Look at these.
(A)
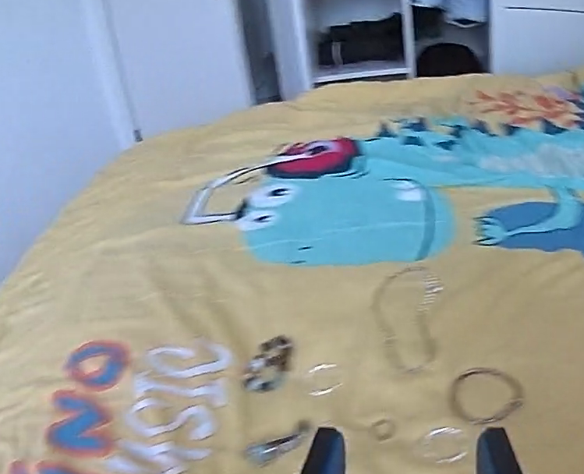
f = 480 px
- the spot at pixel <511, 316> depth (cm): 49.1
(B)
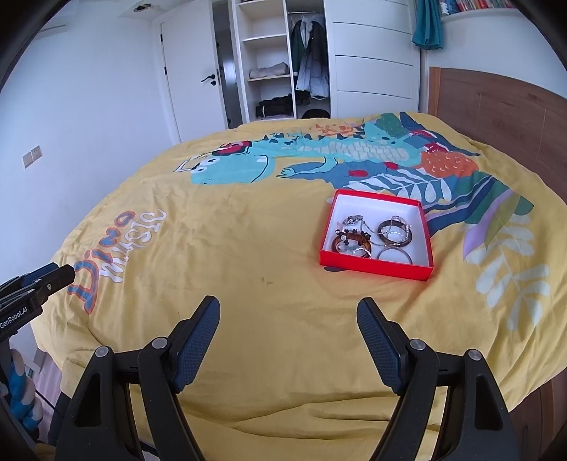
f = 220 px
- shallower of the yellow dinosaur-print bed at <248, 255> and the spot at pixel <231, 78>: yellow dinosaur-print bed at <248, 255>
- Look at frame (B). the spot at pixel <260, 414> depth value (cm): 21.0
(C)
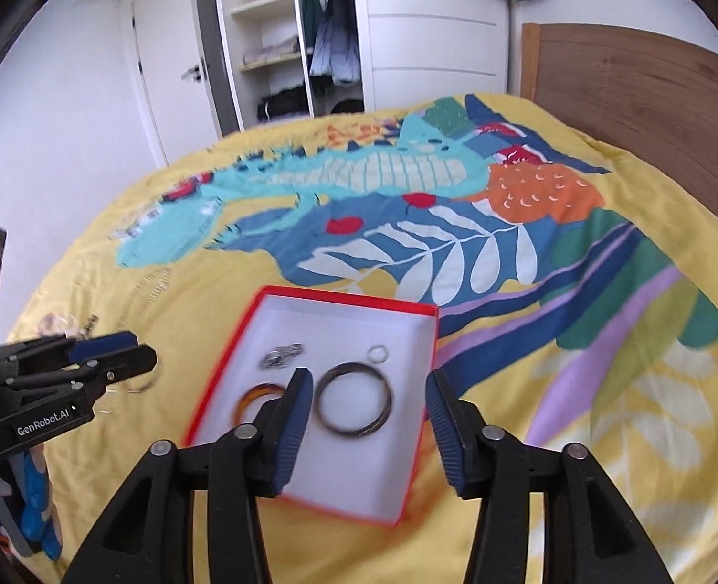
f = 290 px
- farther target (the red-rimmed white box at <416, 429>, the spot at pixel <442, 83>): spot at pixel <442, 83>
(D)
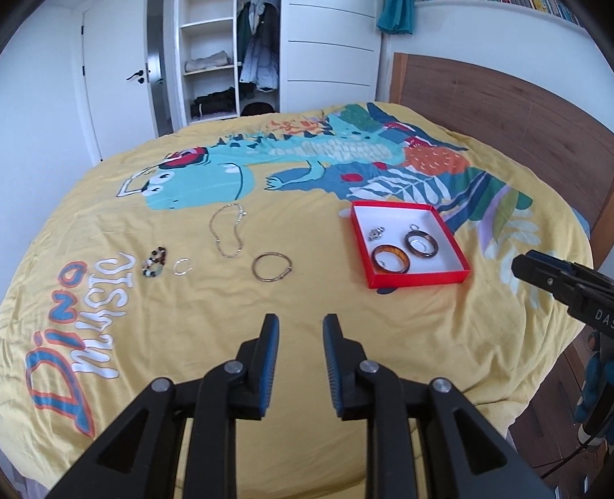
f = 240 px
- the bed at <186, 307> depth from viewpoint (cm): 34.4
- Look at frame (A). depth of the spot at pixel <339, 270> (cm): 62.9
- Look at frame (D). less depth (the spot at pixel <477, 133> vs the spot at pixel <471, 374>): spot at pixel <471, 374>
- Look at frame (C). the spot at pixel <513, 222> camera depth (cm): 39.4
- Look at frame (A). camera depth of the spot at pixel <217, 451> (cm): 43.4
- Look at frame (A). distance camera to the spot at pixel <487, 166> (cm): 79.7
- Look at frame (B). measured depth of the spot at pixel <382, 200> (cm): 47.3
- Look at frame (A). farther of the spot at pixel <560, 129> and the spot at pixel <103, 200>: spot at pixel <103, 200>
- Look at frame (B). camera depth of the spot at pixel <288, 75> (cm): 134.3
